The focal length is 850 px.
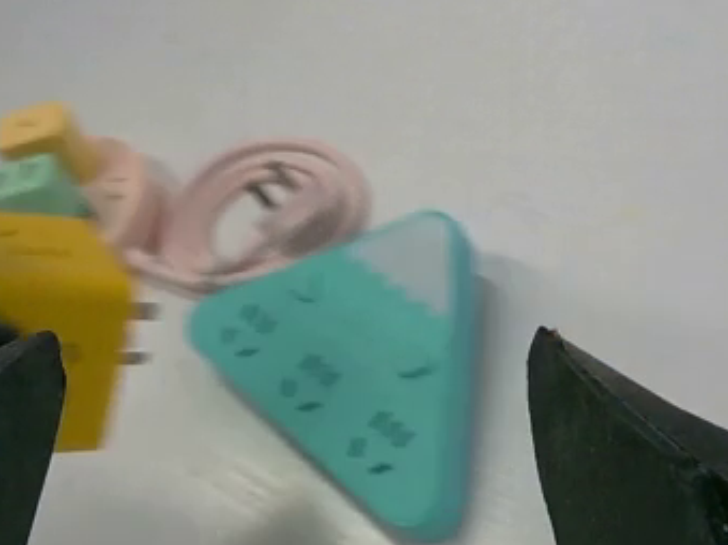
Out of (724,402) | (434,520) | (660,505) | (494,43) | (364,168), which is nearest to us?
(660,505)

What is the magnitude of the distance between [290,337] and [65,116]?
182mm

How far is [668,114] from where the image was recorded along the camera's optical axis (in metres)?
0.43

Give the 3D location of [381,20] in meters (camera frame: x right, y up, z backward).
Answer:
(0.010, 0.159, -0.529)

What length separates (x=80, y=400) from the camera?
9.79 inches

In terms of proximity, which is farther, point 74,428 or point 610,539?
point 74,428

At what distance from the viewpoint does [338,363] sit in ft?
1.16

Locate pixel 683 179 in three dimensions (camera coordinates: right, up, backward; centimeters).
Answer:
(15.3, 4.5, -41.1)

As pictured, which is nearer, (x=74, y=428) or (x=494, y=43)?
(x=74, y=428)

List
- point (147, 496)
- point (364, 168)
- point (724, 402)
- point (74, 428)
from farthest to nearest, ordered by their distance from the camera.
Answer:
point (364, 168) → point (147, 496) → point (724, 402) → point (74, 428)

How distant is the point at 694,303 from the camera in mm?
374

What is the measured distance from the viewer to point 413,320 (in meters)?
0.35

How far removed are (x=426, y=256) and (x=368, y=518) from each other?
112mm

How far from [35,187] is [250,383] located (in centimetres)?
14.7

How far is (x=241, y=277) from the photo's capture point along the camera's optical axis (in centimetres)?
41.8

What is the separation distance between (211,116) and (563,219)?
22.6cm

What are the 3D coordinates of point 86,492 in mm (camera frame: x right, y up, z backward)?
(-129, -102, -387)

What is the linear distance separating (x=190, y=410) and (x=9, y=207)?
135 millimetres

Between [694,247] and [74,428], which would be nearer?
[74,428]

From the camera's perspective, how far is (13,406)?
0.410 feet

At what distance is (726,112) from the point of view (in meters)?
0.43

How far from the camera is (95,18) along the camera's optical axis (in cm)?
60.7

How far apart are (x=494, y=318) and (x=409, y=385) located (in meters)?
0.07
